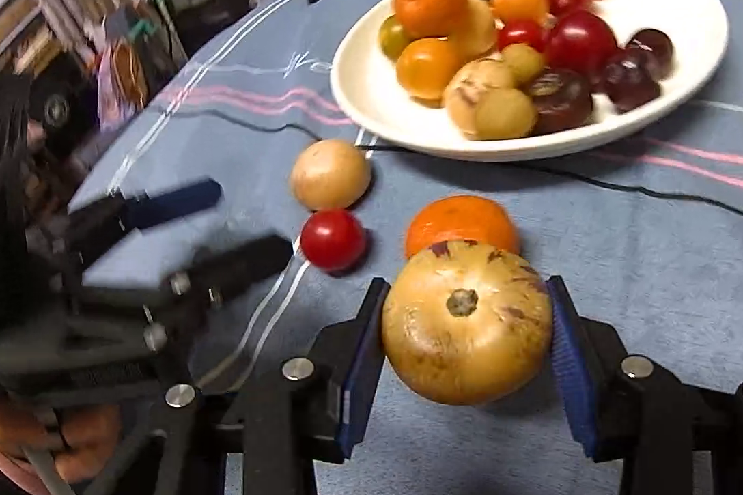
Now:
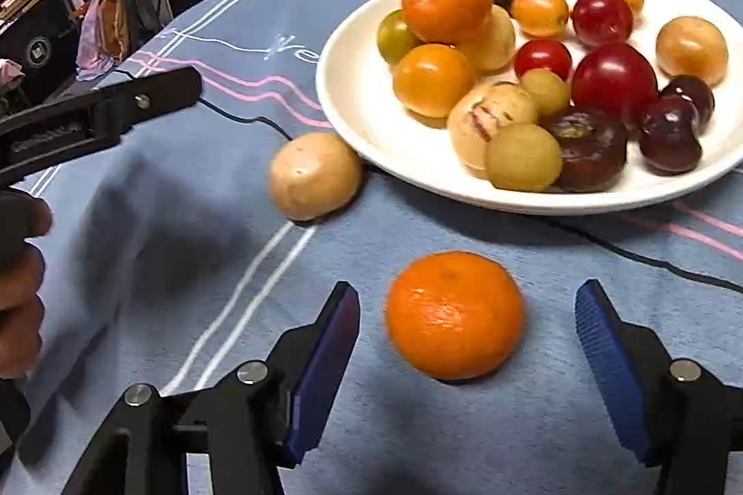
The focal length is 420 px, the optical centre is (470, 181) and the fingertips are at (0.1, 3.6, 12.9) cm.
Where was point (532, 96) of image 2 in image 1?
[509, 67]
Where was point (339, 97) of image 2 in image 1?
[353, 94]
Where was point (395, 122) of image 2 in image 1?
[403, 109]
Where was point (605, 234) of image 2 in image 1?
[584, 170]
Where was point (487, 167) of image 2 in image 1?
[476, 129]
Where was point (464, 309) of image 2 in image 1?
[463, 232]
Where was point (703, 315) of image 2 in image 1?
[678, 226]
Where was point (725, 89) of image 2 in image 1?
[684, 35]
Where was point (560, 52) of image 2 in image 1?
[534, 28]
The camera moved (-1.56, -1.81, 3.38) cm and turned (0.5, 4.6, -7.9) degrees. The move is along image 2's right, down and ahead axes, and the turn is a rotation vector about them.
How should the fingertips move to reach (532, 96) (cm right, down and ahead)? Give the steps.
Same point in image 1: (509, 67)
Lens distortion: small
Corrected for the turn = (509, 67) rotated by (-0.5, -4.6, 7.9) degrees = (490, 76)
Disparity in x = 490 - 532 = -42 px
Pixels from centre = 490 - 470 = 20 px
Depth = (focal length * move right - pixels from centre * move ahead) / disparity = (420 * (-1.56) - 20 * 3.38) / (-42) = (-655.2 - 67.6) / (-42) = -722.8 / (-42) = 17.2 cm
Right of the camera = (x - centre x) * depth / focal length = (532 - 470) * 17.2 / 420 = 2.5 cm
Down from the camera = (y - centre y) * depth / focal length = (96 - 181) * 17.2 / 420 = -3.5 cm
From the fingertips = (right, down, depth) - fingertips = (2.5, -3.5, 17.2) - (0.1, 3.6, 12.9) = (2.4, -7.1, 4.3) cm
Between the fingers? no
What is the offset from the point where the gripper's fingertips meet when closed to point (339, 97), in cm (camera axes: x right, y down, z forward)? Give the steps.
Same point in image 1: (353, 94)
Lens distortion: too large to triangulate
Depth ≈ 20.4 cm
Right of the camera ≈ -6.7 cm
Down from the camera ≈ -4.3 cm
From the fingertips = (right, down, depth) - fingertips = (-6.7, -4.3, 20.4) - (0.1, 3.6, 12.9) = (-6.8, -7.9, 7.5) cm
Between the fingers? no
